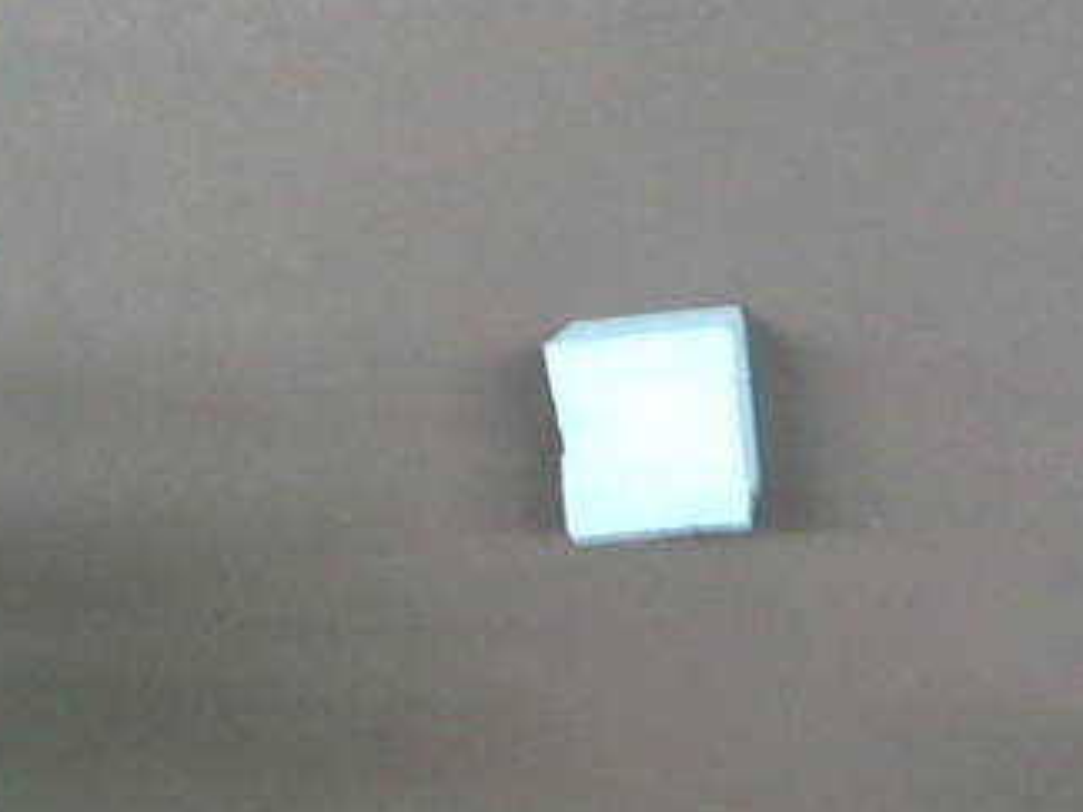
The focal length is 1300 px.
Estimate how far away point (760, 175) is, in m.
0.427
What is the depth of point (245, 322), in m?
0.453
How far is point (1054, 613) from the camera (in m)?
0.461
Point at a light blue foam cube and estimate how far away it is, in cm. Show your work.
Pixel: (656, 416)
Endpoints: (563, 434), (752, 416)
Size in the image = √((752 - 563)² + (434 - 416)²) = 190 px
Real size ≈ 5.7 cm
Depth = focal length × real size / size in the image = 1300 × 5.7 / 190 = 39.0 cm
